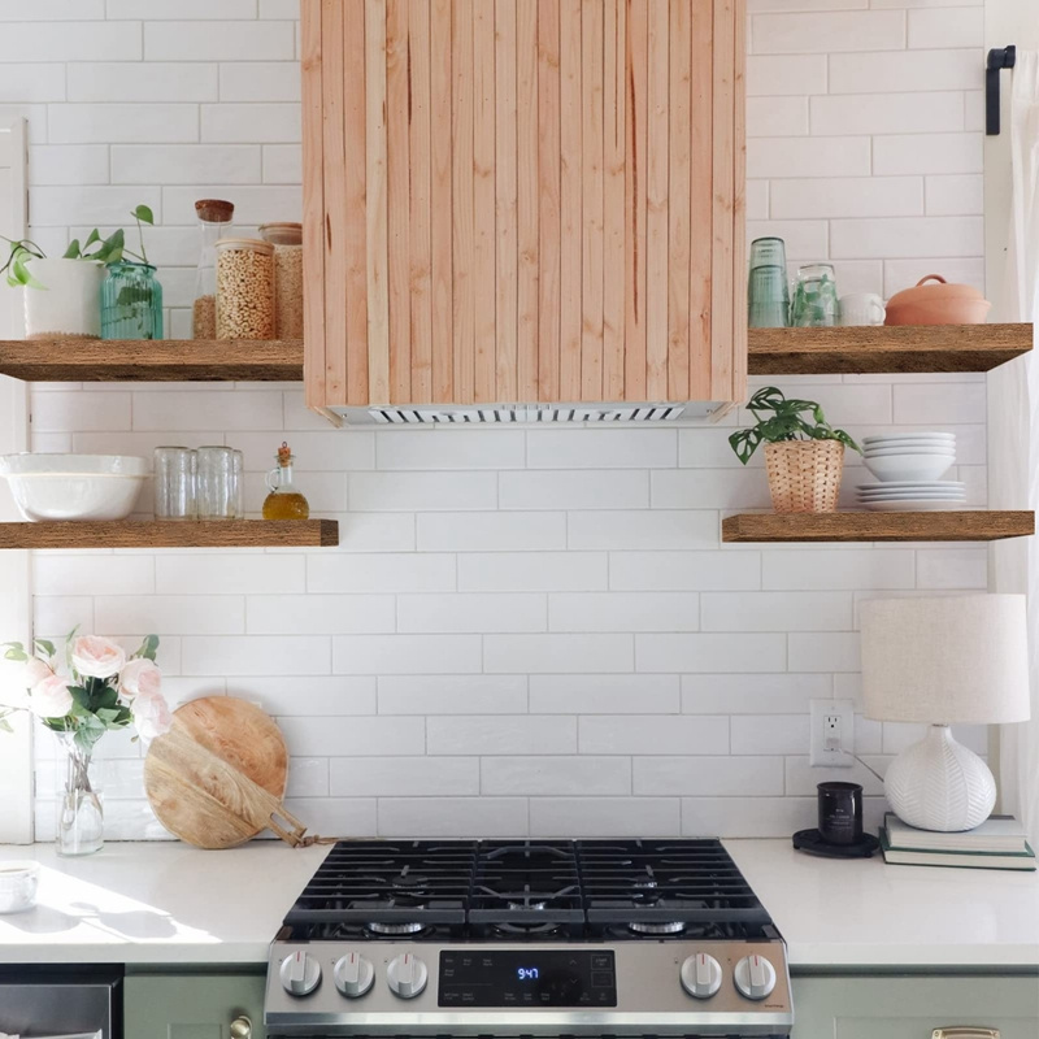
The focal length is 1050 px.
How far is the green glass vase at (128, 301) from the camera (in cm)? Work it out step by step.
Edges: (131, 262), (131, 340)
Real size ~ 15.6 cm
Apparent size = 340 - 262 = 78 px
Distance = focal length * real size / apparent size = 1050 * 15.6 / 78 = 210.0 cm
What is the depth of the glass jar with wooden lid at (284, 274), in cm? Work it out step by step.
Edges: (280, 222), (283, 341)
Real size ~ 23.8 cm
Apparent size = sqrt((283 - 280)**2 + (341 - 222)**2) = 119 px
Distance = focal length * real size / apparent size = 1050 * 23.8 / 119 = 210.0 cm
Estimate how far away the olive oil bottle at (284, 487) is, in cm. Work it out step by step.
Edges: (286, 442), (285, 520)
Real size ~ 16.4 cm
Apparent size = sqrt((286 - 285)**2 + (520 - 442)**2) = 78 px
Distance = focal length * real size / apparent size = 1050 * 16.4 / 78 = 220.8 cm
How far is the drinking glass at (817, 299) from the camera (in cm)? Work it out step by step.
Edges: (814, 263), (814, 327)
Real size ~ 12.7 cm
Apparent size = 327 - 263 = 64 px
Distance = focal length * real size / apparent size = 1050 * 12.7 / 64 = 208.4 cm
